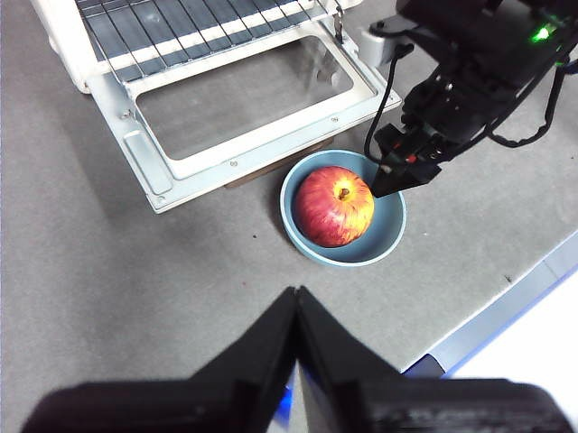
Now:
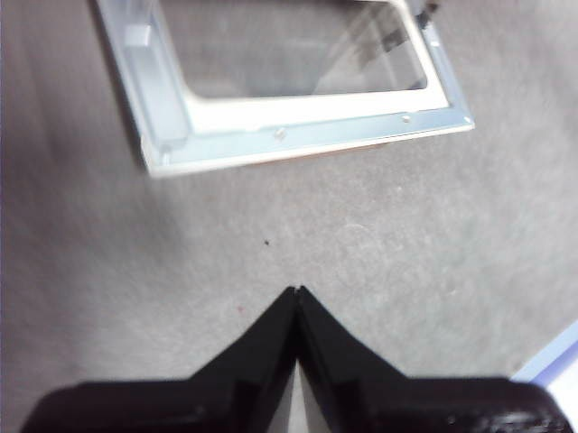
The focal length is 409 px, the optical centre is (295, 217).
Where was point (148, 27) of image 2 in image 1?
[138, 124]
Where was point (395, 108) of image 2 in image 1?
[325, 113]
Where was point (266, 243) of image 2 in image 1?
[254, 236]
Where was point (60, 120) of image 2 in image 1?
[109, 198]
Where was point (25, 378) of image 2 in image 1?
[120, 347]
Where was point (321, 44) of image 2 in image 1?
[270, 85]
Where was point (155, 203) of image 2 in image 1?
[174, 230]
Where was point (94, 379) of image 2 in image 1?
[159, 341]
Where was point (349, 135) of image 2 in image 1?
[289, 145]
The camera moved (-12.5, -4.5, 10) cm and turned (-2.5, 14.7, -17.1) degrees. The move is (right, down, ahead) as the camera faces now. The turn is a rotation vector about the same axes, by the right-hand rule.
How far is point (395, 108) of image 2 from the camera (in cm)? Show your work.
Match in image 1: (325, 113)
Lens distortion: small
Corrected for the turn = (325, 113) rotated by (2.5, -14.7, 17.1) degrees = (253, 91)
Disparity in x = 253 - 395 = -142 px
Pixels from centre = 253 - 295 = -42 px
Depth = (focal length · move right - pixels from centre · move ahead) / disparity = (409 · (-12.5) - (-42) · 10) / (-142) = (-5112.5 - (-420)) / (-142) = -4692.5 / (-142) = 33.0 cm
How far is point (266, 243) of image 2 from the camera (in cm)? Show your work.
Match in image 1: (254, 236)
Lens distortion: small
Corrected for the turn = (254, 236) rotated by (2.5, -14.7, 17.1) degrees = (143, 189)
Disparity in x = 143 - 266 = -123 px
Pixels from centre = 143 - 295 = -152 px
Depth = (focal length · move right - pixels from centre · move ahead) / disparity = (409 · (-12.5) - (-152) · 10) / (-123) = (-5112.5 - (-1520)) / (-123) = -3592.5 / (-123) = 29.2 cm
